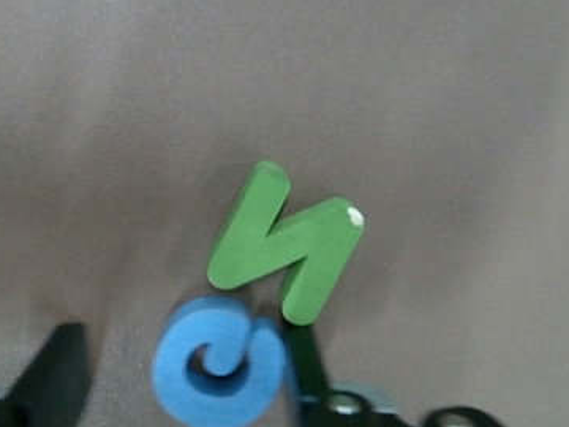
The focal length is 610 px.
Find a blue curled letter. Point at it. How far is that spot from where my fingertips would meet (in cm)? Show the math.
Where the fingertips would meet: pixel (183, 348), depth ≈ 16.4 cm
Blue curled letter: pixel (222, 396), depth ≈ 14.3 cm
Forward = object depth - fingertip depth = 14.3 - 16.4 = -2.1 cm
Right of the fingertips ≈ 1.1 cm
Down from the fingertips ≈ 0.4 cm
Total distance = √(forward² + right² + down²) = √((-2.1)² + 1.1² + 0.4²) = 2.4 cm
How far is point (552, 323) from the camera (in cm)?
15.9
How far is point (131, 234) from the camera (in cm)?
15.2
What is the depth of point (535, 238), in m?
0.157
